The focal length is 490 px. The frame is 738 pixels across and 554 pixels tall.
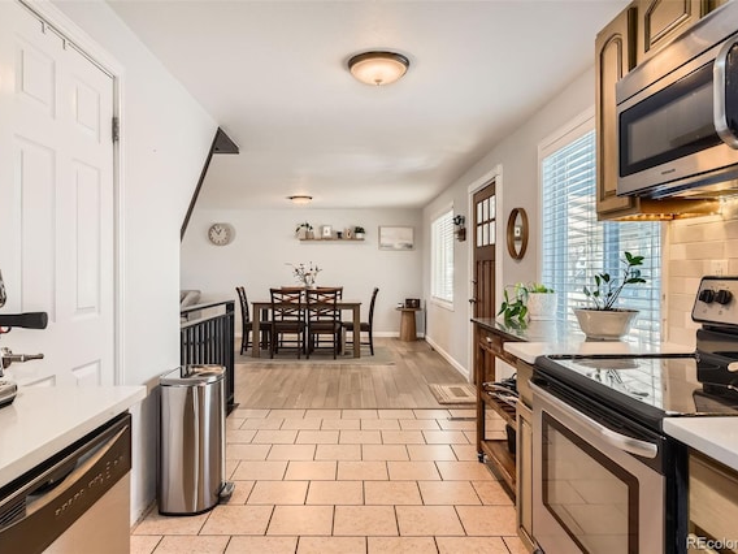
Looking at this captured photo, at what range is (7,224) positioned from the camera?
57.0 inches

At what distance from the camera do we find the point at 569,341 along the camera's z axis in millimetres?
2283

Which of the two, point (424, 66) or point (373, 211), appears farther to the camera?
point (373, 211)

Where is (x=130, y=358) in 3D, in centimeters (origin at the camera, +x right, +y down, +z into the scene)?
(-111, 38, 223)

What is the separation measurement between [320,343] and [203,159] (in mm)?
5120

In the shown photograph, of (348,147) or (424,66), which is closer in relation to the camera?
(424,66)

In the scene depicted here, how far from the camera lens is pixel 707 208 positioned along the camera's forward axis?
6.12 feet

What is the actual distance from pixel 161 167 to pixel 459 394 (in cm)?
335

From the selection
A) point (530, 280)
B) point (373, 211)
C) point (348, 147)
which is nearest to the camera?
point (530, 280)

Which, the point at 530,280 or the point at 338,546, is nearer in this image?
the point at 338,546

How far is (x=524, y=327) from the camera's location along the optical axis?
9.17 ft

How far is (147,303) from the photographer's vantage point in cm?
241

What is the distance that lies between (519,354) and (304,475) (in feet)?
5.03

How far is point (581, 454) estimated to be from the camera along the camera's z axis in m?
1.50

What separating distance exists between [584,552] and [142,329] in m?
2.04

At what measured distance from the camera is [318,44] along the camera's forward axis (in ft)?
7.71

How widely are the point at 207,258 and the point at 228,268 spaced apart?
43 centimetres

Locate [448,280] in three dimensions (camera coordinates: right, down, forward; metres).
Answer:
(1.13, 0.05, 6.96)

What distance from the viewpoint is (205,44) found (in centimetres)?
234

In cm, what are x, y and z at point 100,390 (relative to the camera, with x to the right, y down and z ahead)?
(-73, 31, 130)

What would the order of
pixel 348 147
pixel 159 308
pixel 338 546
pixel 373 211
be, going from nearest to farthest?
1. pixel 338 546
2. pixel 159 308
3. pixel 348 147
4. pixel 373 211

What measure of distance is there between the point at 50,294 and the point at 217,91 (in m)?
1.77

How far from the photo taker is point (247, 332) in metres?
7.09
